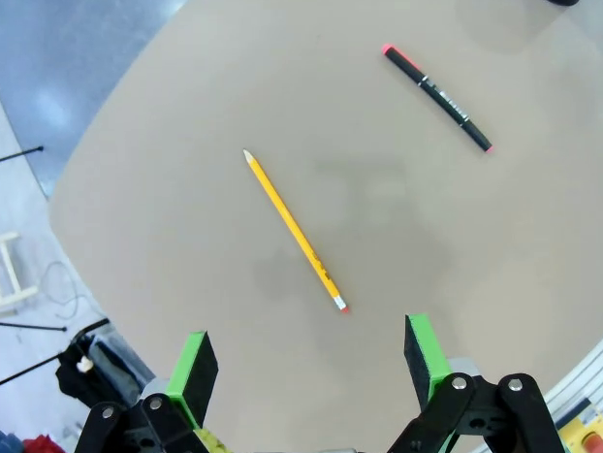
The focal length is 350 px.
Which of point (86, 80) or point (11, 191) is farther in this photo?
point (11, 191)

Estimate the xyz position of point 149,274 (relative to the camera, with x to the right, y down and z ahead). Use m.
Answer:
(-0.177, 0.055, 0.381)

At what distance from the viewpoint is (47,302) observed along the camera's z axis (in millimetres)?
1775

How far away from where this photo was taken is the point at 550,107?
26.7 cm

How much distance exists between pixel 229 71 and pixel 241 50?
0.03 m

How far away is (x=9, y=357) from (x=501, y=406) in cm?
326.3

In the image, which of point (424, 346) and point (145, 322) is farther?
point (145, 322)

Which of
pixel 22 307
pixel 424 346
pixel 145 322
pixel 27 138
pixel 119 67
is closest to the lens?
pixel 424 346

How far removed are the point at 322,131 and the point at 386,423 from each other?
31.0 centimetres

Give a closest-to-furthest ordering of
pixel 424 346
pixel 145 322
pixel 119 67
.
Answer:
pixel 424 346
pixel 145 322
pixel 119 67

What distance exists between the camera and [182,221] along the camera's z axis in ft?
1.20

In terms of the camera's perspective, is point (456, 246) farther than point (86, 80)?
No

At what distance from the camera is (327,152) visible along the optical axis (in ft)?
1.06

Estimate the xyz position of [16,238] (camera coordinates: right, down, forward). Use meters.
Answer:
(-1.887, 0.065, 1.793)

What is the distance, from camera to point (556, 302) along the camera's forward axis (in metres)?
0.28

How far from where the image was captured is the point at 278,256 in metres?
0.34

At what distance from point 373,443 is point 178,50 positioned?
19.46 inches

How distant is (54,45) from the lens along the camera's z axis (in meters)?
1.58

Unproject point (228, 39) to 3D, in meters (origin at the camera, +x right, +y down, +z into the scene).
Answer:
(-0.078, -0.200, 0.335)

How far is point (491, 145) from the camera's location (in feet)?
0.92

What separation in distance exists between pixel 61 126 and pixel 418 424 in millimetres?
2142

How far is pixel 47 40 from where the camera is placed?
1602 millimetres

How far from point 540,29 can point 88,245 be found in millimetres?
587
